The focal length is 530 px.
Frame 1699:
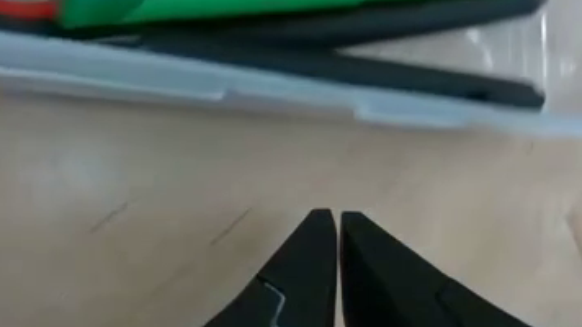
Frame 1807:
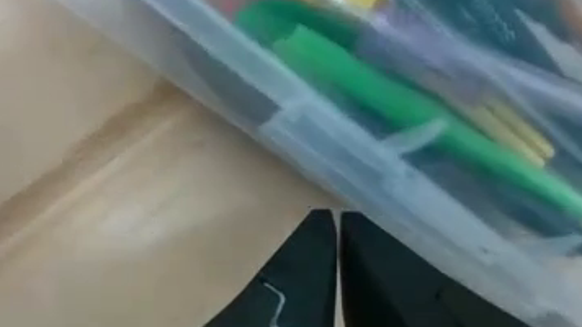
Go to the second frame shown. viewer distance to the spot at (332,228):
10 cm
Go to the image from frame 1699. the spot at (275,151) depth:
13 cm
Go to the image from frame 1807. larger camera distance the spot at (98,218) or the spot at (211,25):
the spot at (211,25)
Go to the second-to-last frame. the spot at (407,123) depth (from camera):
15 cm
